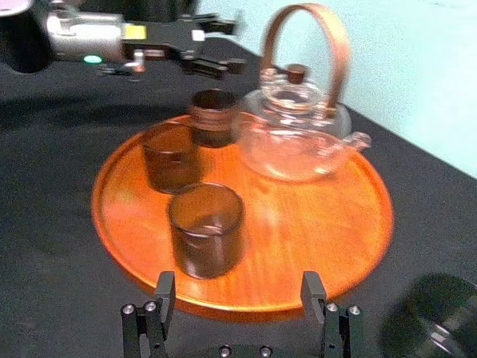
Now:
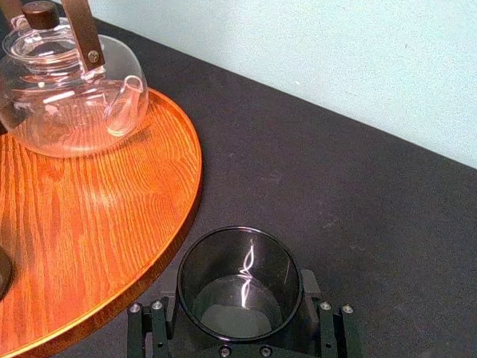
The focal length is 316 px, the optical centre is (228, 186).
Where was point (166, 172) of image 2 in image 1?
[354, 212]
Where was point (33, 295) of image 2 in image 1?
[255, 274]
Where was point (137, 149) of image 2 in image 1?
[327, 187]
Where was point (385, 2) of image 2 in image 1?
out of view
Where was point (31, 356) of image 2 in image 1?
[265, 317]
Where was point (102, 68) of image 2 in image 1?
[332, 121]
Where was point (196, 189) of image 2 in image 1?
[386, 234]
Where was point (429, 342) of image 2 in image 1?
out of view
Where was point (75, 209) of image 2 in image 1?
[281, 220]
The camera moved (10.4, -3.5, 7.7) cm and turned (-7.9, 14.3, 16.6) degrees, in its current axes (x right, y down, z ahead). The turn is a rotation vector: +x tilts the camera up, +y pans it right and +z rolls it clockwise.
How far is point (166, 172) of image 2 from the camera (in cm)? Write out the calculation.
Match in image 1: (354, 212)
Lens distortion: small
Without the rotation = (354, 212) rotated by (7.9, -14.3, -16.6) degrees = (266, 145)
Disparity in x = 266 − 166 = 100 px
Pixels from centre = 266 − 228 = 38 px
Depth = (focal length × move right − pixels from centre × move ahead) ÷ disparity = (316 × 10.4 − 38 × 7.7) ÷ 100 = (3286.4 − 292.6) ÷ 100 = 2993.8 ÷ 100 = 29.9 cm
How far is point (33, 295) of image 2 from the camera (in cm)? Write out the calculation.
Match in image 1: (255, 274)
Lens distortion: small
Without the rotation = (255, 274) rotated by (7.9, -14.3, -16.6) degrees = (194, 229)
Disparity in x = 194 − 33 = 161 px
Pixels from centre = 194 − 228 = -34 px
Depth = (focal length × move right − pixels from centre × move ahead) ÷ disparity = (316 × 10.4 − (-34) × 7.7) ÷ 161 = (3286.4 − (-261.8)) ÷ 161 = 3548.2 ÷ 161 = 22.0 cm
